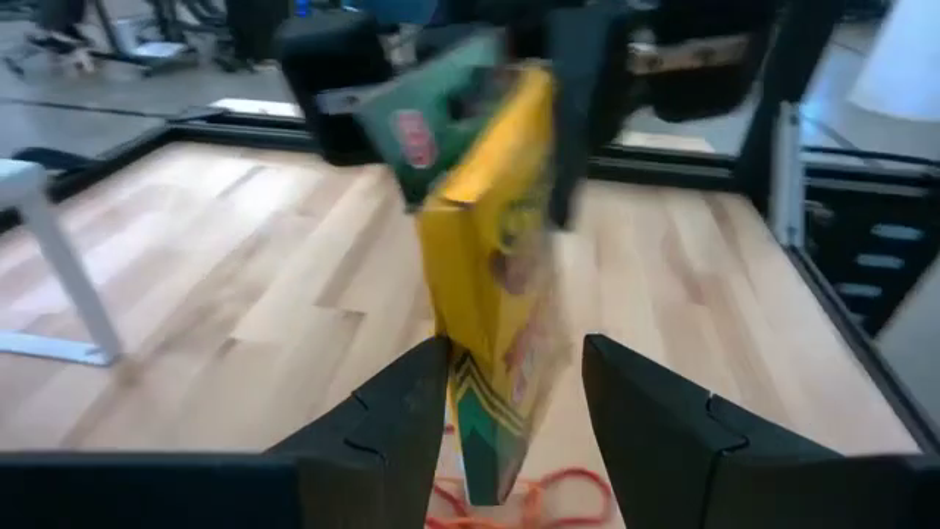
need to line up on the yellow-and-green crayon box at column 481, row 291, how much each way
In inches, please. Reply in plain English.
Answer:
About 0.3 in to the left and 0.7 in up.
Work out how far the yellow-and-green crayon box at column 481, row 291 is from the camera's viewpoint. In inches, please. Reply in plain English.
Answer:
Roughly 3.8 in.
